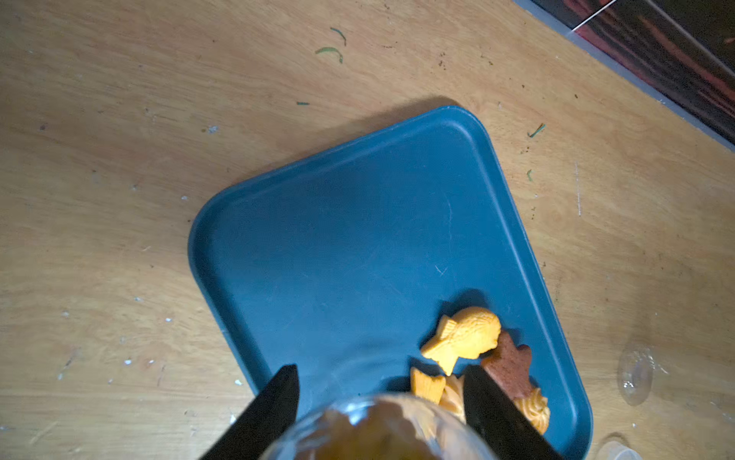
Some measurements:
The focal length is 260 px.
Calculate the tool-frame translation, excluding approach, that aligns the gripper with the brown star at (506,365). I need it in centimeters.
The gripper should go 9.8 cm right and 8.3 cm down.
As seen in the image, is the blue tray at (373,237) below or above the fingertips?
The blue tray at (373,237) appears above the fingertips in the image.
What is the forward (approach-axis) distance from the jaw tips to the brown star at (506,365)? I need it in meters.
Around 0.069 m forward.
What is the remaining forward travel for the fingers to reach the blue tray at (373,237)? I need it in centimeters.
Still 10.0 cm.
